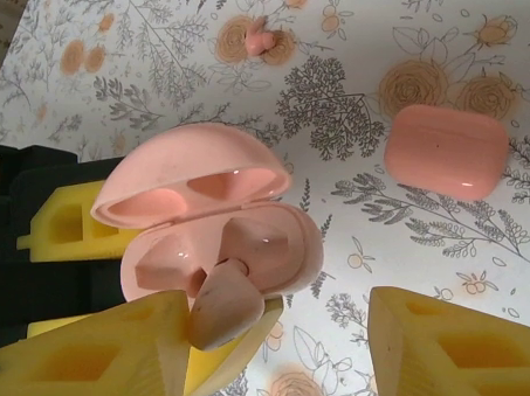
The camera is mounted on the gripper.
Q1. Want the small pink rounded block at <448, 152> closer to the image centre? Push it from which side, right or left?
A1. right

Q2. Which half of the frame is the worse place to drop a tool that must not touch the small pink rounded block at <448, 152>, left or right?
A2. right

